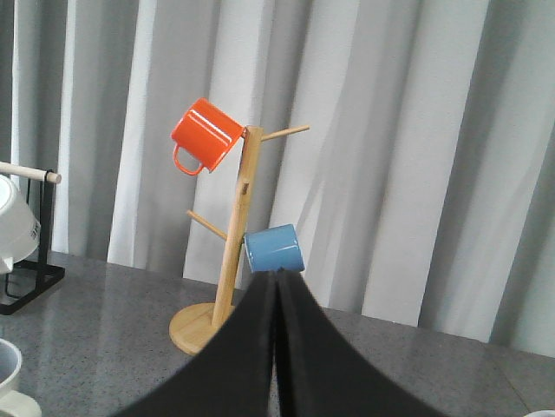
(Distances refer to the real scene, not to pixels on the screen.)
If I drew a straight line from point <306, 122> to point <495, 288>, how long would it be? A rough figure will do. 41 cm
If I drew a straight line from point <36, 109> to point <470, 187>, how long would it be? A rough figure will do. 72 cm
If I drew a straight line from point <535, 38> to point <450, 165>, how long would it be? A rough figure will do. 21 cm
How far from the camera would you say point <535, 38> is? A rough figure will do. 61 cm
